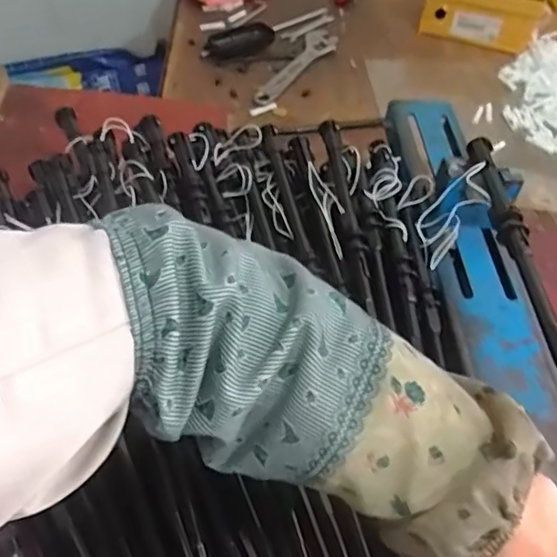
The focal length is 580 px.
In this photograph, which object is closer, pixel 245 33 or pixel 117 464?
pixel 117 464

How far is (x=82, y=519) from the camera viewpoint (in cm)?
38.7

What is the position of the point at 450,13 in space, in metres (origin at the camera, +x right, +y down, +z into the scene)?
(0.299, -0.461, 1.009)

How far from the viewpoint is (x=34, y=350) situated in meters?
0.194

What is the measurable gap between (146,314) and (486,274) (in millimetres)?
379

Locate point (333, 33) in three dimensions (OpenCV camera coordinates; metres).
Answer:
(0.097, -0.428, 1.013)

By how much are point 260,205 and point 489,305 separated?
23.1 centimetres

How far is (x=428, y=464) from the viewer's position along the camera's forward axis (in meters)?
0.257

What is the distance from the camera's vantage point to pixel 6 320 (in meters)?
0.191

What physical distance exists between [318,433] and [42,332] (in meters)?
0.122

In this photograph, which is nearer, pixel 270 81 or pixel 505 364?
pixel 505 364

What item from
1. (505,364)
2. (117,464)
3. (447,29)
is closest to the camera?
(117,464)

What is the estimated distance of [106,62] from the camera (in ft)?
4.810

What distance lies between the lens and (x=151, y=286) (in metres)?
0.236

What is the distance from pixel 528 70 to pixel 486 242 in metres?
0.553

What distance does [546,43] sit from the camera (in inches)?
40.51

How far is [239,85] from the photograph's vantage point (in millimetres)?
902

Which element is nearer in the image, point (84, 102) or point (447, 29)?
point (84, 102)

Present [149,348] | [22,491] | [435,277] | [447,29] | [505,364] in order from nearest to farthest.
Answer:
1. [22,491]
2. [149,348]
3. [505,364]
4. [435,277]
5. [447,29]

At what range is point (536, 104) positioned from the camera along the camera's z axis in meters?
0.895

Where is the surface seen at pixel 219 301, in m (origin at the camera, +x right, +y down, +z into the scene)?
(-0.024, 0.009, 0.238)

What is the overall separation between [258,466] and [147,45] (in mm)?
1368

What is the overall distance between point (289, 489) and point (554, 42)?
3.205ft
